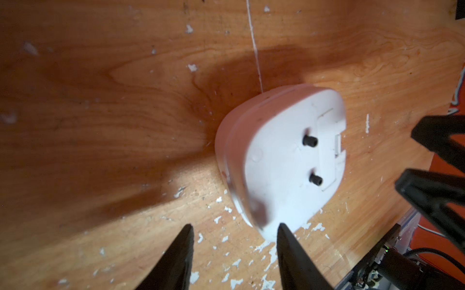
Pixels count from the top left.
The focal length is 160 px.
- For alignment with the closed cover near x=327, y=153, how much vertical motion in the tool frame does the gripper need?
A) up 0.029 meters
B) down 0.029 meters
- A
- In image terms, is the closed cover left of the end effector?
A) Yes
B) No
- B
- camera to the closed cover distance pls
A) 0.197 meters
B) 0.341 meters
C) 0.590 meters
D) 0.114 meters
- D
